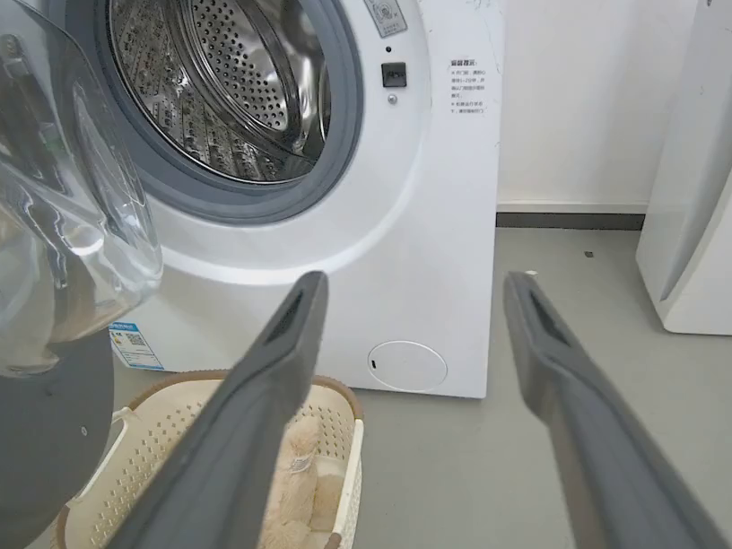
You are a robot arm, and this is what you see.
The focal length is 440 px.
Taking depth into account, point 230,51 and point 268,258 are 17.2 inches apart.
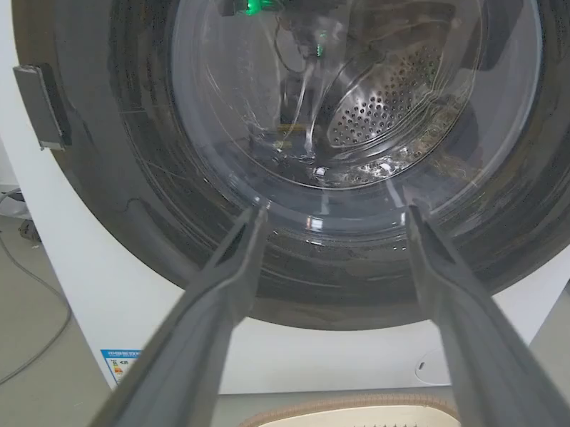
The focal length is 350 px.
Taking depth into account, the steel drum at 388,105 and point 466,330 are 12.3 inches apart.
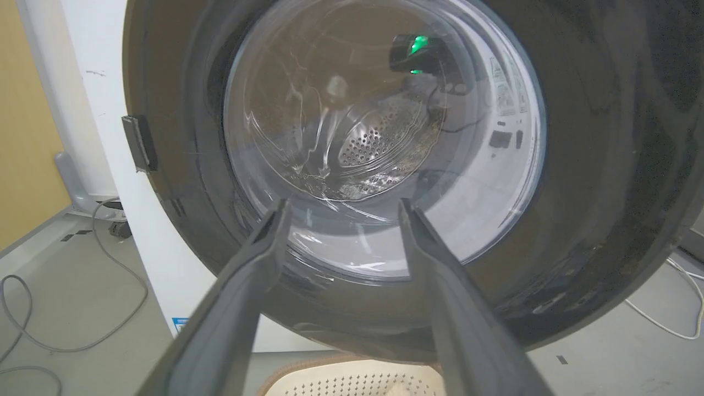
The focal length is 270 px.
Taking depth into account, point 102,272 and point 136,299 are 6.8 inches apart.
